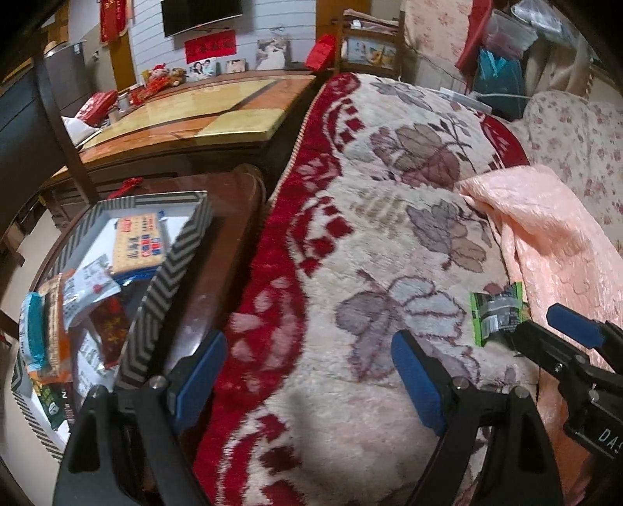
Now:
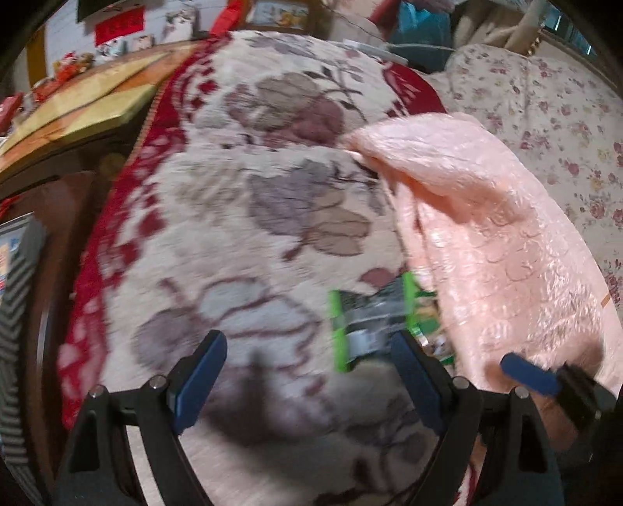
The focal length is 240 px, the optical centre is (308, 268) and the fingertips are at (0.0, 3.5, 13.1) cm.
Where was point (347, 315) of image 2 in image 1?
[483, 307]
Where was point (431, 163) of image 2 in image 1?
[527, 210]
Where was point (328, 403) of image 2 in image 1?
[476, 362]
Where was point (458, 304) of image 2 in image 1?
[543, 310]
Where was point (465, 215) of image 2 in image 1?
[547, 249]
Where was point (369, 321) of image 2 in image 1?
[498, 309]
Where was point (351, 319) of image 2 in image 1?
[487, 309]
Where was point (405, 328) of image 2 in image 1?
[518, 316]
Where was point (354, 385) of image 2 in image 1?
[487, 354]
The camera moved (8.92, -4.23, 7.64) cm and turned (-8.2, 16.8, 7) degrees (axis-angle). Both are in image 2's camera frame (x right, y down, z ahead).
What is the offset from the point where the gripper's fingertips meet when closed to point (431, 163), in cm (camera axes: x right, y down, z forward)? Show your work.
Same point in image 1: (527, 210)
Lens distortion: too large to triangulate
Estimated depth ~ 18.9 cm
Right of the camera ~ 11.6 cm
Down from the camera ~ -9.9 cm
Offset = (right, down, depth) - fingertips = (11.6, -9.9, 18.9) - (0.0, 3.5, 13.1) = (11.6, -13.4, 5.8) cm
Between the fingers? no
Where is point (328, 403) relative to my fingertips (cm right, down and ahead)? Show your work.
Same point in image 1: (476, 362)
Lens distortion: significant, but it mostly cancels in the depth
Corrected for the turn = (476, 362) rotated by (8.2, -16.8, -7) degrees = (389, 301)
Parallax in y = 301 - 403 = -102 px
Pixels from centre = 301 - 268 = 33 px
Depth = (focal length * move down - pixels from centre * move ahead) / parallax = (240 * (-4.23) - 33 * 7.64) / (-102) = (-1015.2 - 252.12) / (-102) = -1267.32 / (-102) = 12.4 cm
Right of the camera ~ 1.2 cm
Down from the camera ~ 7.8 cm
Offset = (right, down, depth) - fingertips = (1.2, 7.8, 12.4) - (0.0, 3.5, 13.1) = (1.2, 4.3, -0.7) cm
Between the fingers? no
